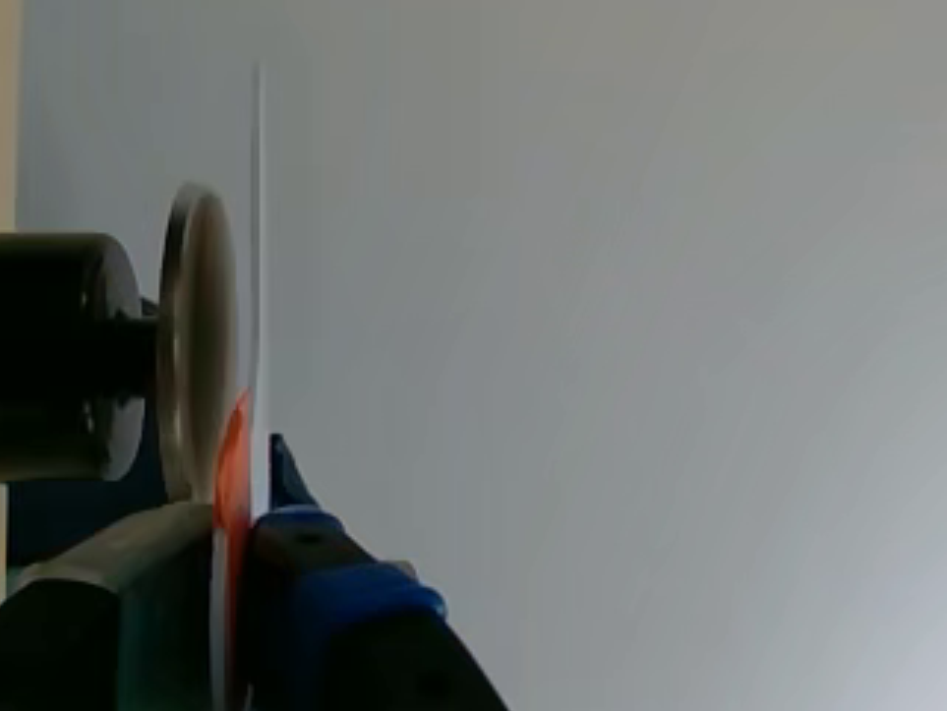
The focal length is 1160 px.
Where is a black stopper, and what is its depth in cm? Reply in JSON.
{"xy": [25, 328], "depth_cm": 15.3}
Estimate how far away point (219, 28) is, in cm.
89.7
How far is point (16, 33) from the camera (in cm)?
57.6
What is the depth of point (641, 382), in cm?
106.7
